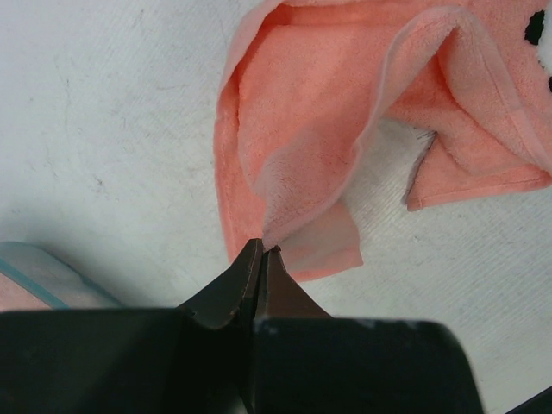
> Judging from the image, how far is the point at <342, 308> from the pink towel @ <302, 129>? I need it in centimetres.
16.7 centimetres.
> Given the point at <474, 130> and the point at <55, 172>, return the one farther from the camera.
The point at <55, 172>.
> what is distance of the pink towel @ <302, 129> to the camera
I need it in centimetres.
22.2 centimetres.
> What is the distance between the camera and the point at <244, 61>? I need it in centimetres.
24.4 centimetres.
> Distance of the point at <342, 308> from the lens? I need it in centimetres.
30.3 centimetres.
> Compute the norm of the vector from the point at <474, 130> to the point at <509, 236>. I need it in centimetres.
9.8 centimetres.
